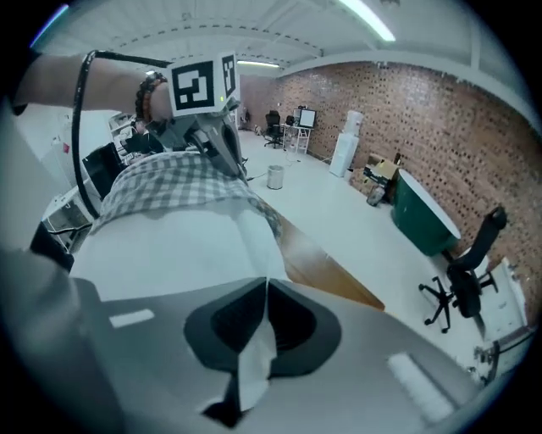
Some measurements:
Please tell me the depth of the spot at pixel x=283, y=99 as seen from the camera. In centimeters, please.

Roughly 374.7 centimeters.

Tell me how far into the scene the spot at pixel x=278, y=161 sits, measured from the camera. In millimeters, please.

It's 2941 millimeters away.

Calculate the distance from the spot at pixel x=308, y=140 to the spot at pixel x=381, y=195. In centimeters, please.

Best guess: 269.7 centimeters.

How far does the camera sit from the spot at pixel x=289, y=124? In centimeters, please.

320.6 centimeters.

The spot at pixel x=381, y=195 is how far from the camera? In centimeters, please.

About 172.3 centimeters from the camera.

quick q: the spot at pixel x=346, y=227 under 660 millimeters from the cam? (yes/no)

No

